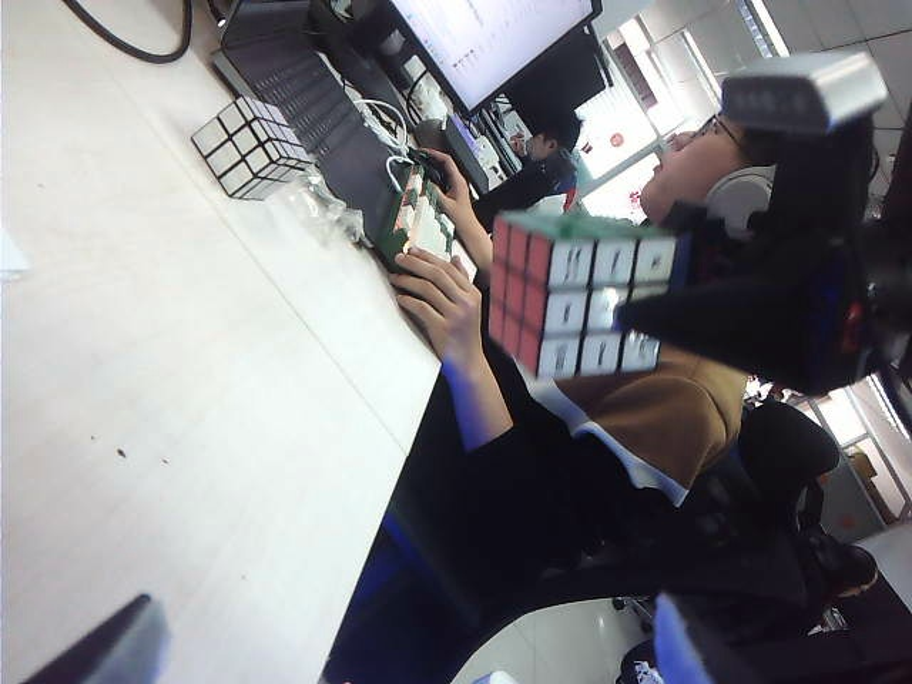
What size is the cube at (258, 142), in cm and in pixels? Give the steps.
Real size ≈ 7.5 cm
Edge pixels: (214, 174), (286, 123)
Size in pixels = √((286 − 214)² + (174 − 123)²) = 88 px
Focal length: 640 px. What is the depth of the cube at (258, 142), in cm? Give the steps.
Distance = focal length × real size ÷ size in pixels = 640 × 7.5 ÷ 88 = 54.5 cm
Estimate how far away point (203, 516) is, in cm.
32.4
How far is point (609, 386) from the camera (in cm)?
78.2
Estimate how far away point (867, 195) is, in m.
0.275
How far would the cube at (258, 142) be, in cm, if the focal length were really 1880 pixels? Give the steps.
Distance = focal length × real size ÷ size in pixels = 1880 × 7.5 ÷ 88 = 160.2 cm
